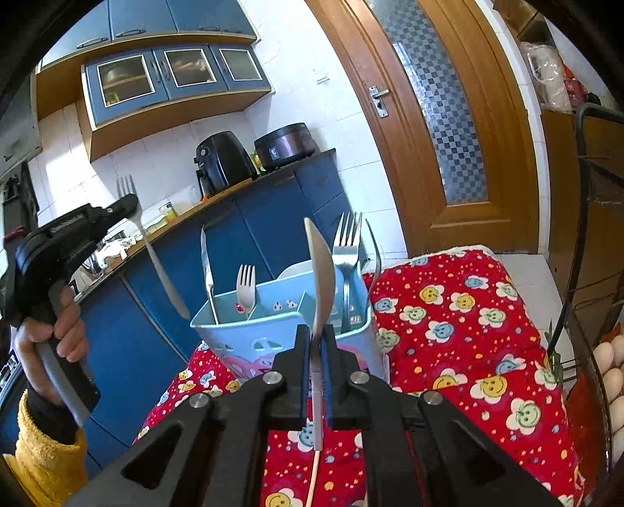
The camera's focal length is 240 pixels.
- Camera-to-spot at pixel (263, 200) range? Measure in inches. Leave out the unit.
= 35.6
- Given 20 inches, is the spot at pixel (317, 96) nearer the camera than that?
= No.
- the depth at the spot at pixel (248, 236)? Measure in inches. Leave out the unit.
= 33.4
